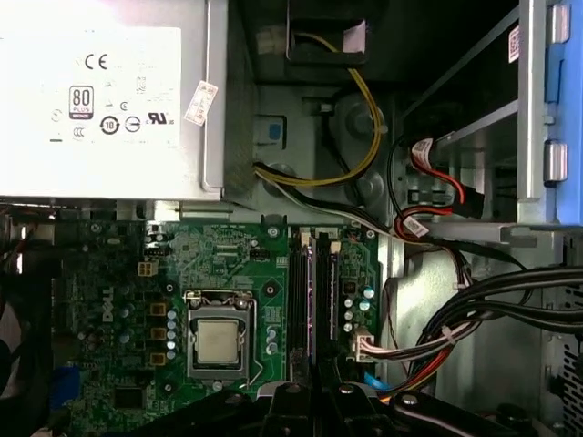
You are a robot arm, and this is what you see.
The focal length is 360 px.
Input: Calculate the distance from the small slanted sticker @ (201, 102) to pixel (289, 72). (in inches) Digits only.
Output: 5.7
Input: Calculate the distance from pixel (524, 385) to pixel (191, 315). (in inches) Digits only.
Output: 10.7
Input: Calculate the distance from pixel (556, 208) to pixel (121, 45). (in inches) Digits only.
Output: 6.5
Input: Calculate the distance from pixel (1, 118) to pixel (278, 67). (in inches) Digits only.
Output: 6.5
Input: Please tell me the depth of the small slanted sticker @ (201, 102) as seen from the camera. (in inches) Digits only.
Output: 5.0
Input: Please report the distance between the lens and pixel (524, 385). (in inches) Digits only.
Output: 11.5
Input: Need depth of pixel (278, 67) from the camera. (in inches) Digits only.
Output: 9.6
